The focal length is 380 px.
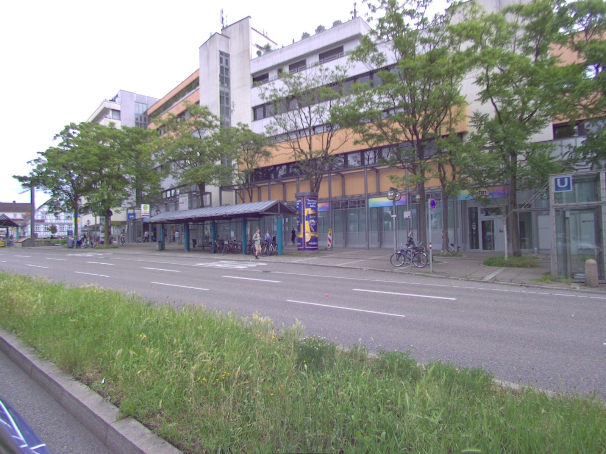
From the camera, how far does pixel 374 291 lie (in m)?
10.9

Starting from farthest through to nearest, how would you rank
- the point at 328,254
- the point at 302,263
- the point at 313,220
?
the point at 328,254 > the point at 313,220 > the point at 302,263

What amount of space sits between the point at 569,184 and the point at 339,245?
2270 centimetres

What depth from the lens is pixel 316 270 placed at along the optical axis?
59.8 ft

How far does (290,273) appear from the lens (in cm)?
1720

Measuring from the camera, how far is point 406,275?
1572 cm

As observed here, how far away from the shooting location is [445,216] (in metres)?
28.7

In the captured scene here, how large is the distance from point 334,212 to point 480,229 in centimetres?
1234

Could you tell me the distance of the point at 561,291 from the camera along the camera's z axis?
11.1m

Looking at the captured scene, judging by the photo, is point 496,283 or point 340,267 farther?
point 340,267

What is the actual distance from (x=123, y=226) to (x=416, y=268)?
55055mm

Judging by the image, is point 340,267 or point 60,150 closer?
point 340,267

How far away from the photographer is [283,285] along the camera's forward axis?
12692 mm

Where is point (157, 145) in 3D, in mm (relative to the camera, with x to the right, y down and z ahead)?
(-12871, -7070, 33596)

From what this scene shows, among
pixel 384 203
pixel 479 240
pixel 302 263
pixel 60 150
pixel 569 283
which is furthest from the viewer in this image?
pixel 60 150

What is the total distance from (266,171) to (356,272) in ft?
94.0

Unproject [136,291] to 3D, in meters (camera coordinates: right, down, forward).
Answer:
(-4.61, 1.75, 10.55)

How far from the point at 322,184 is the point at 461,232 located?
42.2ft

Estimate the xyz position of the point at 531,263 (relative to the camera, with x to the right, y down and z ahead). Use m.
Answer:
(10.19, 1.60, 16.77)

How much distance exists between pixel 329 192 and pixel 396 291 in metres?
20.9

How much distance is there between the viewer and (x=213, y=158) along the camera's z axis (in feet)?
112

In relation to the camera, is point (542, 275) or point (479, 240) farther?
point (479, 240)

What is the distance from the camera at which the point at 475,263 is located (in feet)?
63.1
